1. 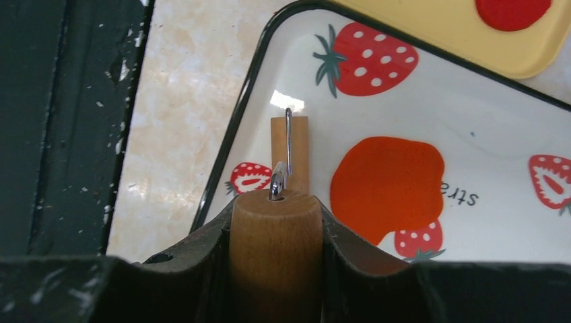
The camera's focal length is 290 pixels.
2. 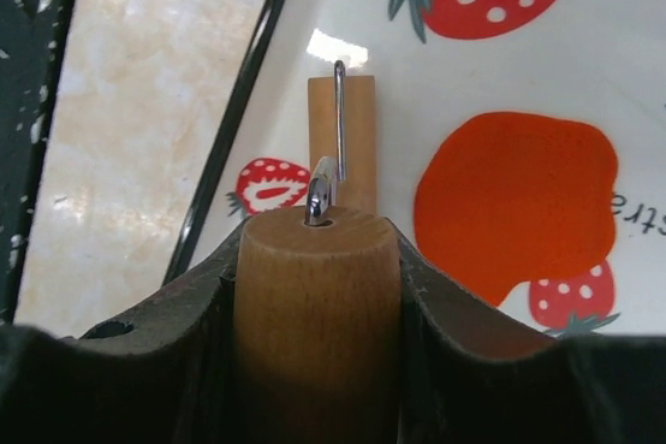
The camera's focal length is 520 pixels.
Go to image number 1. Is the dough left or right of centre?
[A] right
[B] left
[A]
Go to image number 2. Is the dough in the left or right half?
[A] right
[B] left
[A]
